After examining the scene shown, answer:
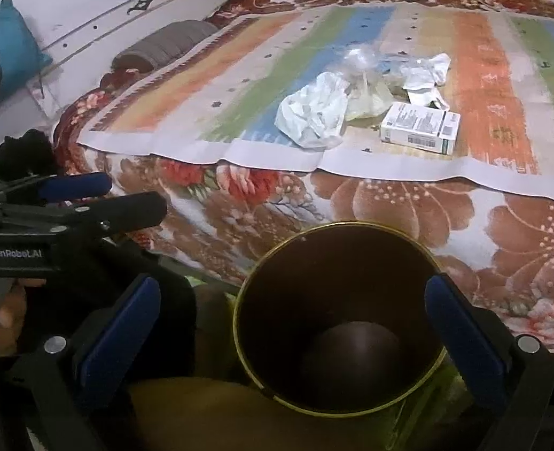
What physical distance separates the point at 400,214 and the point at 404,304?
17.0cm

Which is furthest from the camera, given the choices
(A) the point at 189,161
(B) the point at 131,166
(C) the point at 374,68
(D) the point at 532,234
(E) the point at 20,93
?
(E) the point at 20,93

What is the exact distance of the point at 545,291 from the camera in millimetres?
300

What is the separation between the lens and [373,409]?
0.846 ft

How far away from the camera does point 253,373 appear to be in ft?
1.031

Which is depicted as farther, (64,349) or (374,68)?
(374,68)

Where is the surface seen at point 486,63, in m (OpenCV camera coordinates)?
(0.415, -0.307, 0.492)

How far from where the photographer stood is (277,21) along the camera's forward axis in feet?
3.224

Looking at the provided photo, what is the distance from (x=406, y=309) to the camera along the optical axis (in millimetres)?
466

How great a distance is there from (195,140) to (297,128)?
7.87 inches

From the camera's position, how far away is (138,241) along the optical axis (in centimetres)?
93.0

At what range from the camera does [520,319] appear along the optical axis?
36.2 centimetres

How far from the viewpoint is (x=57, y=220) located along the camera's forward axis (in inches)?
4.50

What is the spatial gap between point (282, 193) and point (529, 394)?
40.6 centimetres

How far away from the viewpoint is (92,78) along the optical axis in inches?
38.95

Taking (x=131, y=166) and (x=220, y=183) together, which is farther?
(x=131, y=166)

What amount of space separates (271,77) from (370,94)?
283mm

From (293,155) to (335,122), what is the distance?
2.92 inches

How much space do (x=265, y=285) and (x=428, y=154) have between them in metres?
0.265

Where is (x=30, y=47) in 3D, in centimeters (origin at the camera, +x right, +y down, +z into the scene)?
(-81.5, -53.6, 72.2)

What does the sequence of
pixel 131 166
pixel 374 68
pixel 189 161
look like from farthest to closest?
1. pixel 131 166
2. pixel 189 161
3. pixel 374 68

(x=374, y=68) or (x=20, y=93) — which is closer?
(x=374, y=68)

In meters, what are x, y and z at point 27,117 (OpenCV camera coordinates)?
(-0.873, -0.336, 0.850)
